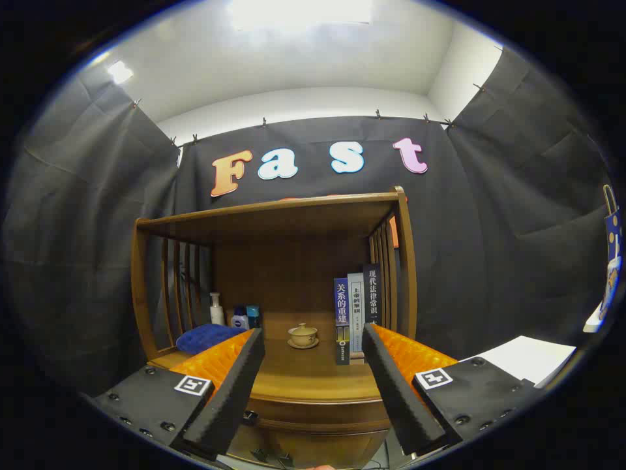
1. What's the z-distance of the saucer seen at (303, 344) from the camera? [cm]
Roughly 53.4 centimetres from the viewpoint.
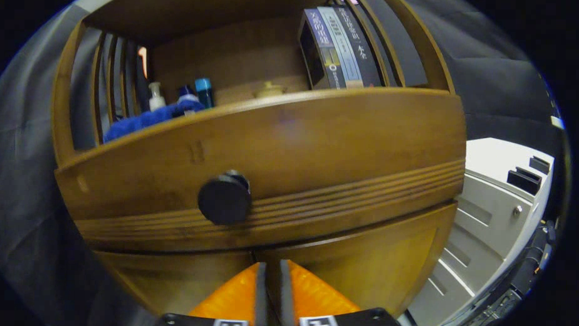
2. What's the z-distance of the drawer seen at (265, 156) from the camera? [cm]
Roughly 17.0 centimetres from the viewpoint.
